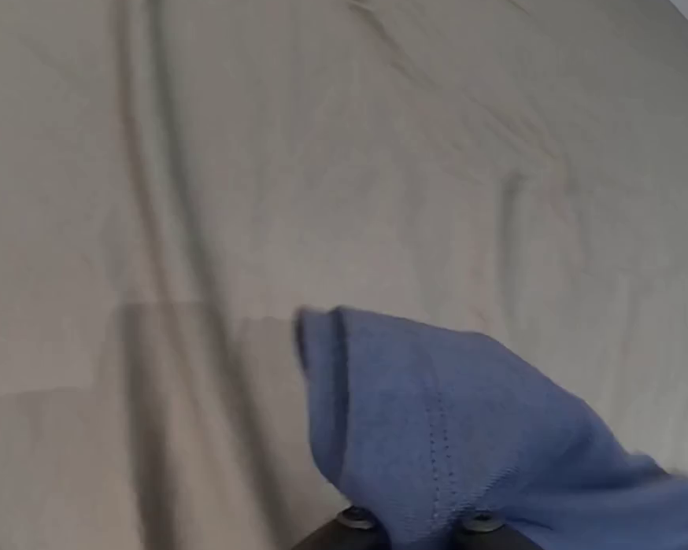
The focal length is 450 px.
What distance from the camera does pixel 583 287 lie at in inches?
11.14

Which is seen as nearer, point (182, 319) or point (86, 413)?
point (86, 413)

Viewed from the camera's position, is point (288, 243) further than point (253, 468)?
Yes

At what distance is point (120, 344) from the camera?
0.595 ft

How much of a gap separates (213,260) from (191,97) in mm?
104

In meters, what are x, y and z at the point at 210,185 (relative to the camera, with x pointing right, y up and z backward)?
(-0.070, 0.046, -0.225)

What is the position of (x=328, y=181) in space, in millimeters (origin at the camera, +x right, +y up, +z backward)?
(-9, 52, -249)

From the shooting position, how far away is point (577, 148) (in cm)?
34.7

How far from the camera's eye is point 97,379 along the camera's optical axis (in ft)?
0.57

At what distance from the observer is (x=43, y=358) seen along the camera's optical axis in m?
0.17

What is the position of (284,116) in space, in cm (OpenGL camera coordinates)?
(-3.7, 9.4, -25.6)

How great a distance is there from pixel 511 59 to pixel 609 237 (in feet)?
0.62

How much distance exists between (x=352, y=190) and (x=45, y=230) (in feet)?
0.54

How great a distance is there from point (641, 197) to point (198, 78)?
0.39 metres

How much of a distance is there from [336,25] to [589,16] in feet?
1.47

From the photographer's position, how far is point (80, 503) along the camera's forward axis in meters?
0.15

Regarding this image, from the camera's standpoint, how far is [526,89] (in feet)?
1.17

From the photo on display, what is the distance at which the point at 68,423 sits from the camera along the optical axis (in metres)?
0.16

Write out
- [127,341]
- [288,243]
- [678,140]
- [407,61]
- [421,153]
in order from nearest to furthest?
1. [127,341]
2. [288,243]
3. [421,153]
4. [407,61]
5. [678,140]

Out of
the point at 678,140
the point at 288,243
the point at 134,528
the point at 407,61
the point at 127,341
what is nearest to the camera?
the point at 134,528

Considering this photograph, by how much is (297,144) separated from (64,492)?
21.0cm

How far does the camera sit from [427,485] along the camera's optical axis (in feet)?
0.30
